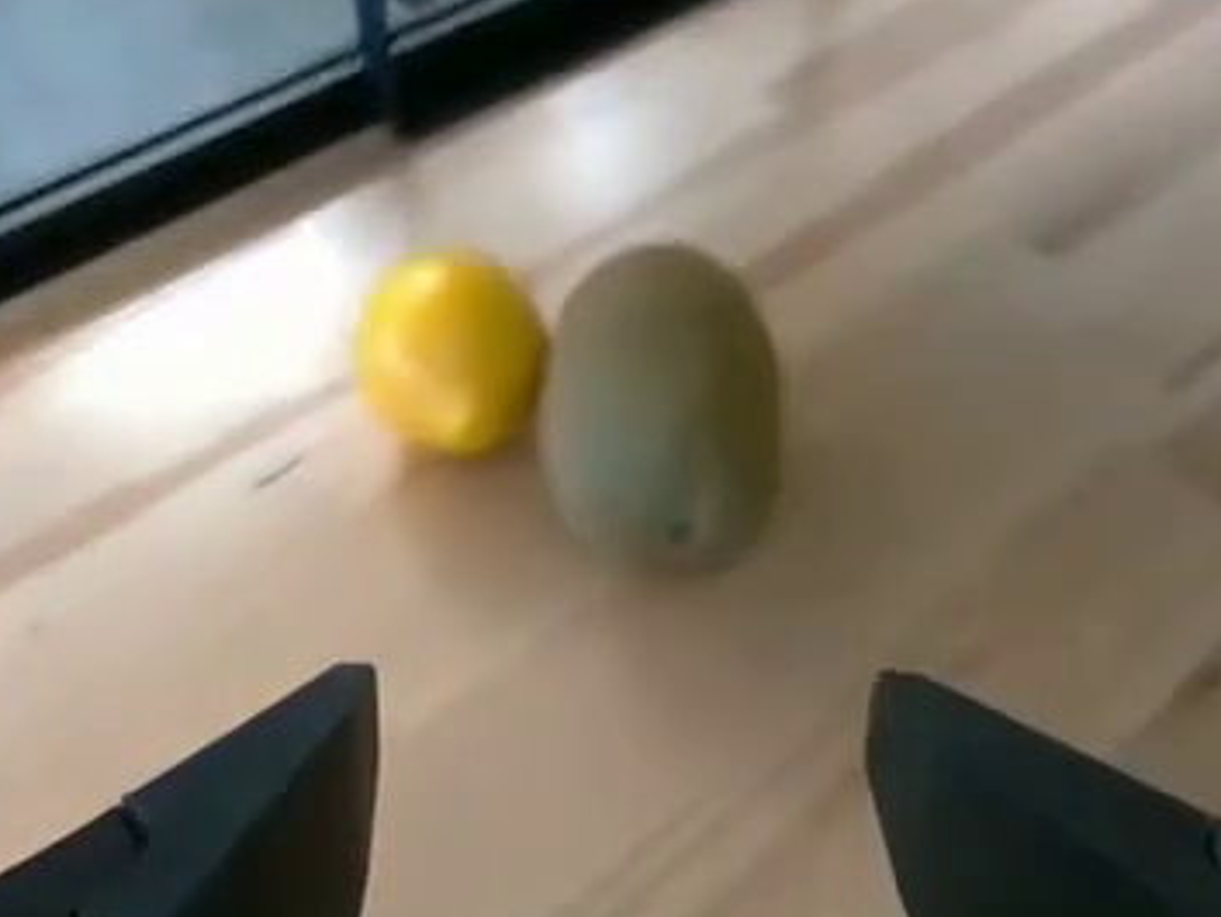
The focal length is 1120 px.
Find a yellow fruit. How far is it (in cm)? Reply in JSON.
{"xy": [447, 351], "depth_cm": 23.5}
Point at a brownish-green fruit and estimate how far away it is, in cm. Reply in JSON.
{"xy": [665, 399], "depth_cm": 21.4}
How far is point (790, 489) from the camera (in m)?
0.255
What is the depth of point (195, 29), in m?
2.018
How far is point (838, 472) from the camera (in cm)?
25.7
